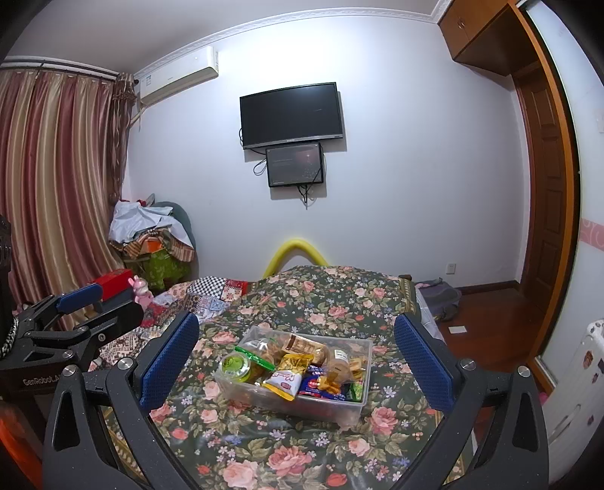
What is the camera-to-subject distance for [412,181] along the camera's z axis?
58.88 inches

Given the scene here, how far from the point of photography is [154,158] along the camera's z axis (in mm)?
1784

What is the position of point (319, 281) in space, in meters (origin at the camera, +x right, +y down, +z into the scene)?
(0.093, 0.120, 0.889)

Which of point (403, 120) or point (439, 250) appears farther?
point (439, 250)

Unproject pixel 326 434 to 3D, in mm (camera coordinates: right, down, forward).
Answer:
(51, 302, 291)

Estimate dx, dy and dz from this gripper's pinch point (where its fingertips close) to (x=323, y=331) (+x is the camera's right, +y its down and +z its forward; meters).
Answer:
(0.083, 0.208, 0.538)

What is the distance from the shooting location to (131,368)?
0.210 feet

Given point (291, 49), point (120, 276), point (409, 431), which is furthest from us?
point (291, 49)

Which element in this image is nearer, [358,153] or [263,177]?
[358,153]

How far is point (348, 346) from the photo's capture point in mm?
423

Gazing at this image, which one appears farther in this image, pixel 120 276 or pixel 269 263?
pixel 269 263

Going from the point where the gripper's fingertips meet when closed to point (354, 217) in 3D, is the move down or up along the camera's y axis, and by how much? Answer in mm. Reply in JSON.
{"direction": "up", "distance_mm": 274}

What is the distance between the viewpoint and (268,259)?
1.855 metres

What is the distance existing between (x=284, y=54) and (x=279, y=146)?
2.687ft

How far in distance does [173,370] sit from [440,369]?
110 millimetres

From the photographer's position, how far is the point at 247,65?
1424 millimetres

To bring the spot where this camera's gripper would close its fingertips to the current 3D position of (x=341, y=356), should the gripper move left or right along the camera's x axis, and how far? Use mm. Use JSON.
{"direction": "right", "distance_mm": 77}

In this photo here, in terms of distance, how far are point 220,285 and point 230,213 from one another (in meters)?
0.758

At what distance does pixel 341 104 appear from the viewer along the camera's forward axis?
4.661 ft

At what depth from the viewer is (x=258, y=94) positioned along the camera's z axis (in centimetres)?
142.5

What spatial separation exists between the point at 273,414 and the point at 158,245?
1.641 metres

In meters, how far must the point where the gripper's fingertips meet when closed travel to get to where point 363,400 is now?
0.256

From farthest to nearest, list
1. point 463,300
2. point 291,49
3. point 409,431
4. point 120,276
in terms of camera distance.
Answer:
point 463,300
point 291,49
point 120,276
point 409,431

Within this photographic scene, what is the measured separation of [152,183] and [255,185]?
107.1cm

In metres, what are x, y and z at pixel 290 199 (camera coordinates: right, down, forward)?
(-0.038, -0.374, 1.697)

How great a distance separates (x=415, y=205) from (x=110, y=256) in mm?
2433

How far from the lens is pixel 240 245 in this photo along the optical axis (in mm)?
1865
